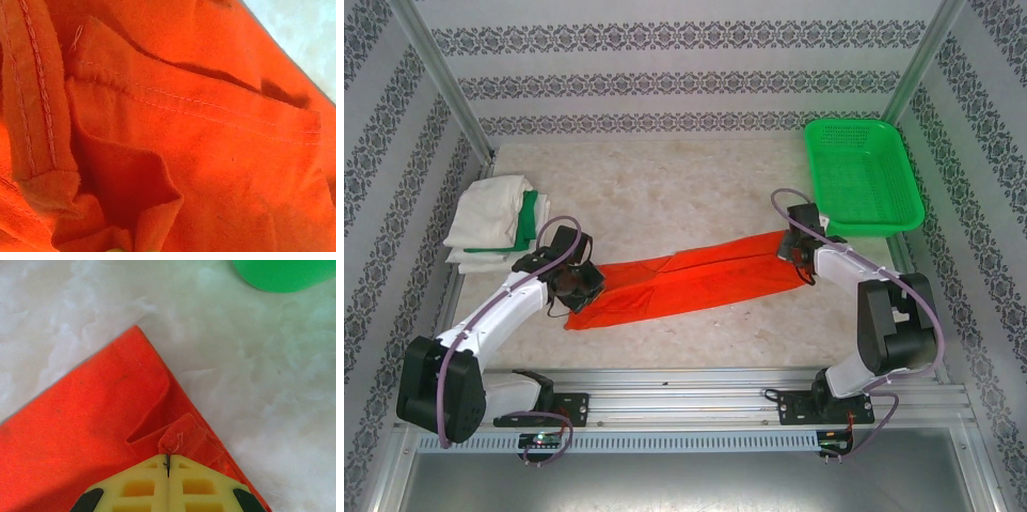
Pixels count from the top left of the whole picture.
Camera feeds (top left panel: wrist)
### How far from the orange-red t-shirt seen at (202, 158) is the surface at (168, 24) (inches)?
2.7 in

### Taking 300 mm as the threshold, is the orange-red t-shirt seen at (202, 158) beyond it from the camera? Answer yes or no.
no

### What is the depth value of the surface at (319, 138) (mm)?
197 mm

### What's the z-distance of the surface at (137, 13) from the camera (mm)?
136 mm

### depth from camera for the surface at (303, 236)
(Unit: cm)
18.7 cm

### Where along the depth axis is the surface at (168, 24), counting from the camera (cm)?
14.2 cm

